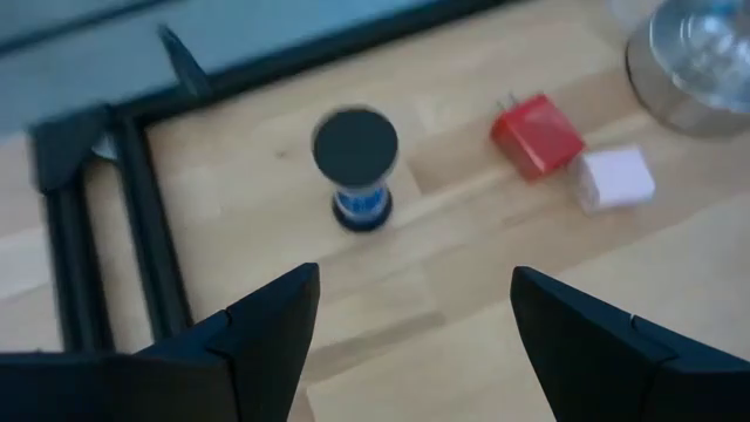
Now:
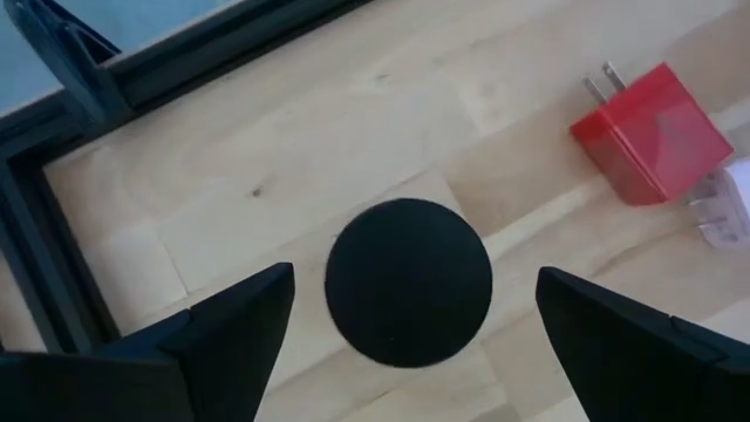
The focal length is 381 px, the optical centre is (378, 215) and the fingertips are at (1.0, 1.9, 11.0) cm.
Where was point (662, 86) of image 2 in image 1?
[540, 103]
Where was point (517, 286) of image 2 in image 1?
[450, 230]
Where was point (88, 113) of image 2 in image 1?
[190, 94]
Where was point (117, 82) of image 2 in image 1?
[208, 81]
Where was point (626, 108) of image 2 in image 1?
[518, 115]
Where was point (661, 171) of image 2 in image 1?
[540, 154]
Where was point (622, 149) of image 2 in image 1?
[517, 139]
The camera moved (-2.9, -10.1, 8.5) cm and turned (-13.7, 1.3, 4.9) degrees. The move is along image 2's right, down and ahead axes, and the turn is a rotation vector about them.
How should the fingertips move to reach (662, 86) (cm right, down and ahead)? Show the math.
In image 1: (540, 103)
Lens distortion: small
Without the rotation = (540, 103) rotated by (13.7, -1.3, -4.9) degrees = (532, -19)
Disparity in x = 532 − 662 = -130 px
Pixels from centre = 532 − 378 = 154 px
Depth = (focal length × move right − pixels from centre × move ahead) / disparity = (381 × (-2.9) − 154 × 8.5) / (-130) = (-1104.9 − 1309) / (-130) = -2413.9 / (-130) = 18.6 cm
Right of the camera ≈ 14.1 cm
Down from the camera ≈ -6.4 cm
From the fingertips = (right, down, depth) − fingertips = (14.1, -6.4, 18.6) − (1.0, 1.9, 11.0) = (13.1, -8.3, 7.6) cm
Between the fingers? no
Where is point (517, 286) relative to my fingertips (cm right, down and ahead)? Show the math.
In image 1: (450, 230)
Lens distortion: small
Without the rotation = (450, 230) rotated by (13.7, -1.3, -4.9) degrees = (440, 132)
Disparity in y = 132 − 286 = -154 px
Pixels from centre = 132 − 215 = -83 px
Depth = (focal length × move down − pixels from centre × move ahead) / disparity = (381 × (-10.1) − (-83) × 8.5) / (-154) = (-3848.1 − (-705.5)) / (-154) = -3142.6 / (-154) = 20.4 cm
Right of the camera = (x − centre x) × depth / focal length = (517 − 378) × 20.4 / 381 = 7.4 cm
Down from the camera = (y − centre y) × depth / focal length = (286 − 215) × 20.4 / 381 = 3.8 cm
From the fingertips = (right, down, depth) − fingertips = (7.4, 3.8, 20.4) − (1.0, 1.9, 11.0) = (6.4, 1.9, 9.4) cm
Between the fingers? no
